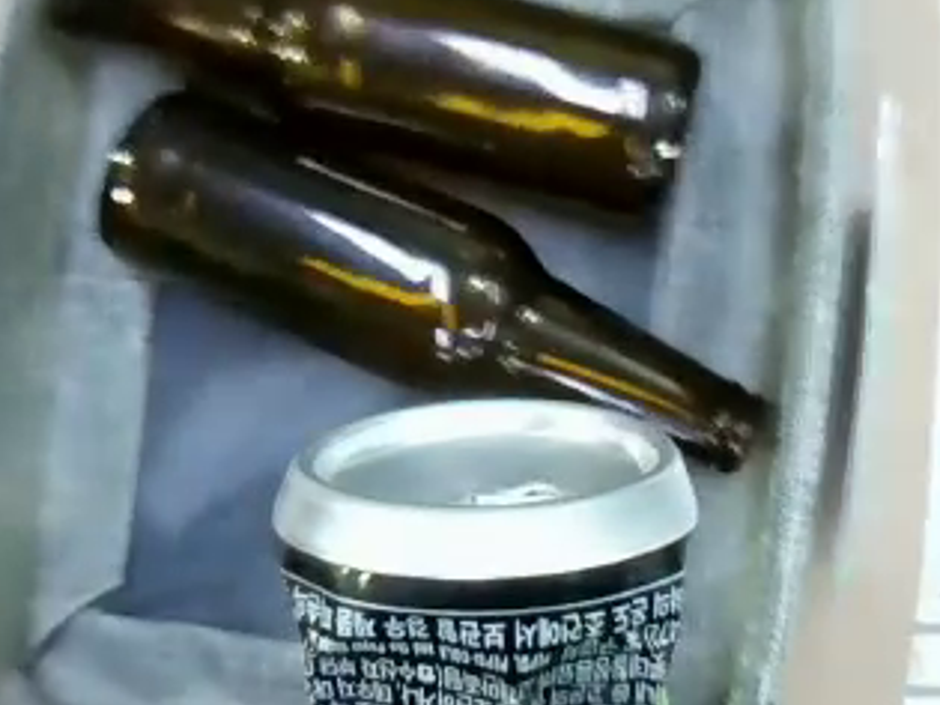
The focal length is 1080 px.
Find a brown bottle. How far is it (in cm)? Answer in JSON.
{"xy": [419, 288], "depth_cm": 29.0}
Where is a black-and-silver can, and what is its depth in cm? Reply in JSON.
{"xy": [484, 551], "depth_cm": 10.7}
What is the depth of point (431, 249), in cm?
29.1
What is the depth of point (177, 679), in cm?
32.2
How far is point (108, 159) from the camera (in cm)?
33.5
